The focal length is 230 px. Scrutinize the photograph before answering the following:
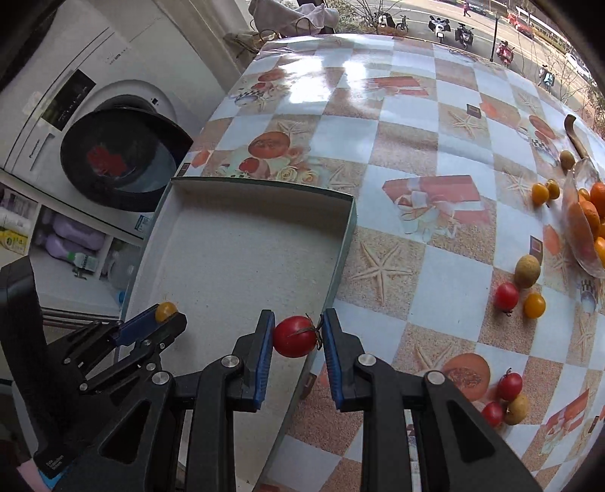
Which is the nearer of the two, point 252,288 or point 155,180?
point 252,288

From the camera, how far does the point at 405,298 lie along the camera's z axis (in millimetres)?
163

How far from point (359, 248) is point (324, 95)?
0.21m

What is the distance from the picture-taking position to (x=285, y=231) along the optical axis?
0.20m

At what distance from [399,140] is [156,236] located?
283mm

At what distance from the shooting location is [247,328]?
0.19 m

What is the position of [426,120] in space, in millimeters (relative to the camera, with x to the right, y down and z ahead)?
(142, -151, 192)

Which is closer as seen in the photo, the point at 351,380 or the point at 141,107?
the point at 351,380

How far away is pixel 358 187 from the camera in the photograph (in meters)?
0.20

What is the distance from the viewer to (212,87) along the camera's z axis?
993 millimetres

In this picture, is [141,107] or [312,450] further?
[141,107]

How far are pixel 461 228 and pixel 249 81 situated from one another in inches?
15.18

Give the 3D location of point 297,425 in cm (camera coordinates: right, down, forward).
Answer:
(0.0, 14.1, 16.0)

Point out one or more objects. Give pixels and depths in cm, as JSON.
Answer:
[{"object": "red tomato", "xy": [295, 336], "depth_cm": 10.9}]

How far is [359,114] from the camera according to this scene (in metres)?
0.22

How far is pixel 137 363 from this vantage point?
0.12 m

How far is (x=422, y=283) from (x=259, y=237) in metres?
0.15

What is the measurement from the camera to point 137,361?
0.12m
